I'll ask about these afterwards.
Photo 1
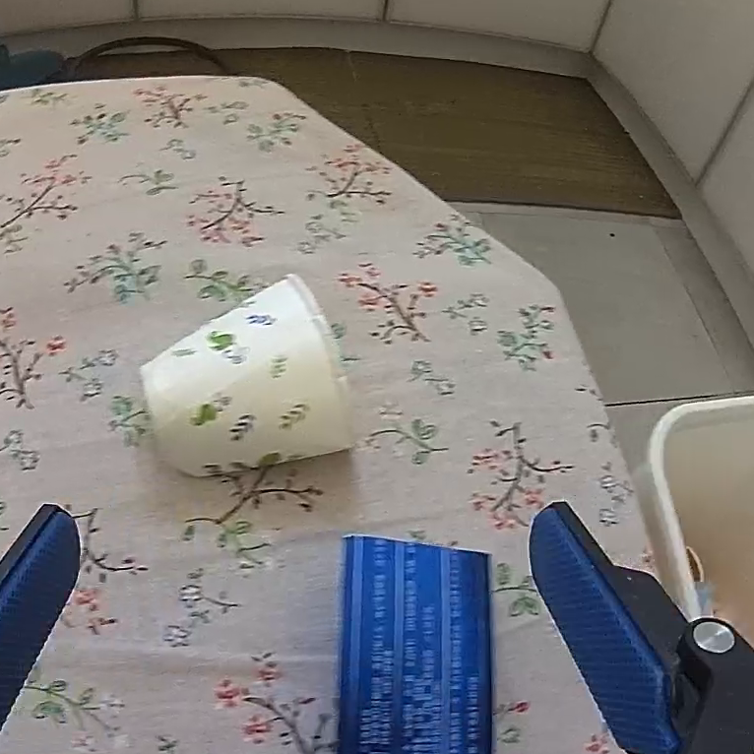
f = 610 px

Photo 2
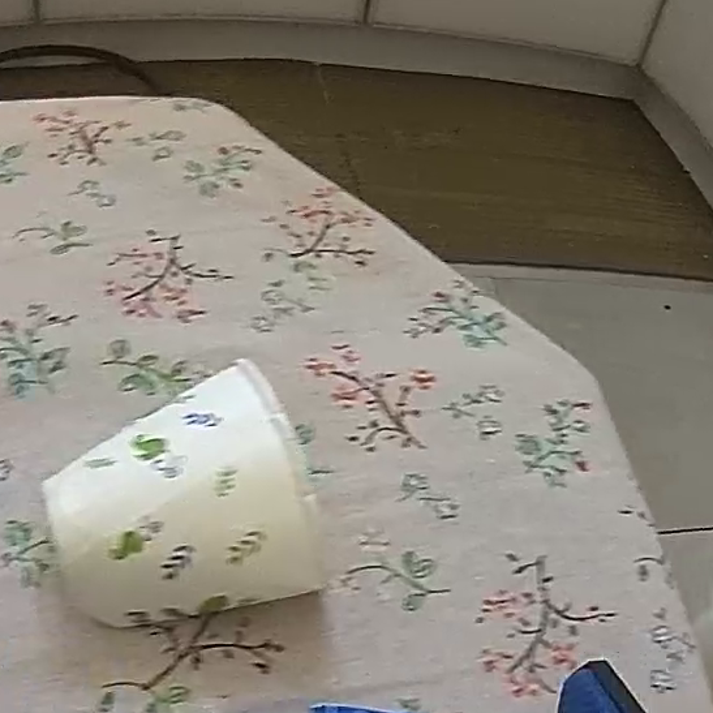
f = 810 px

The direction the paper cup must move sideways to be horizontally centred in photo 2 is right.
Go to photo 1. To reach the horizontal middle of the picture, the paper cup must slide right.
